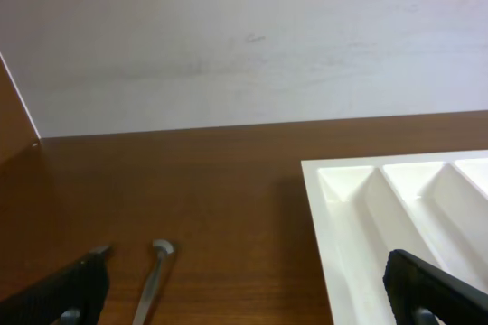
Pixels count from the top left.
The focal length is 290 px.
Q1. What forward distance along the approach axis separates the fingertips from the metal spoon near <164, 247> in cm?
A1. 19

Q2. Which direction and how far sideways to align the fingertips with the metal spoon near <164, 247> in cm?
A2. left: 10

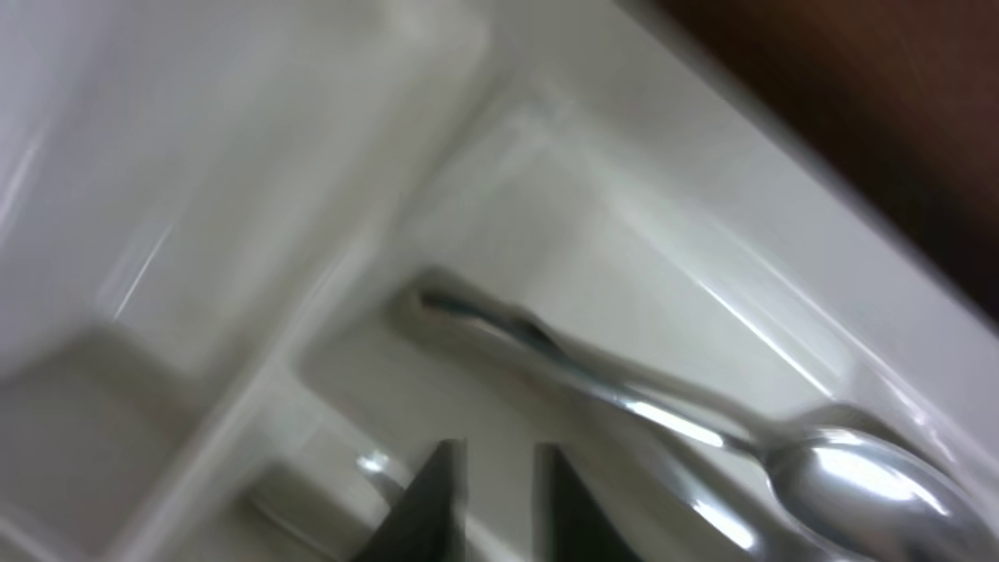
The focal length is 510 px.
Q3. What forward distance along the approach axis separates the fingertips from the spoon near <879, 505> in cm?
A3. 5

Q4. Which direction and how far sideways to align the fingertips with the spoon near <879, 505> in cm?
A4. right: 13

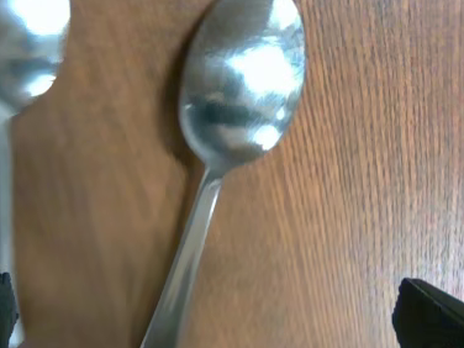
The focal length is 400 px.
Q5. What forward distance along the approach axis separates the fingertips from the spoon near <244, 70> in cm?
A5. 6

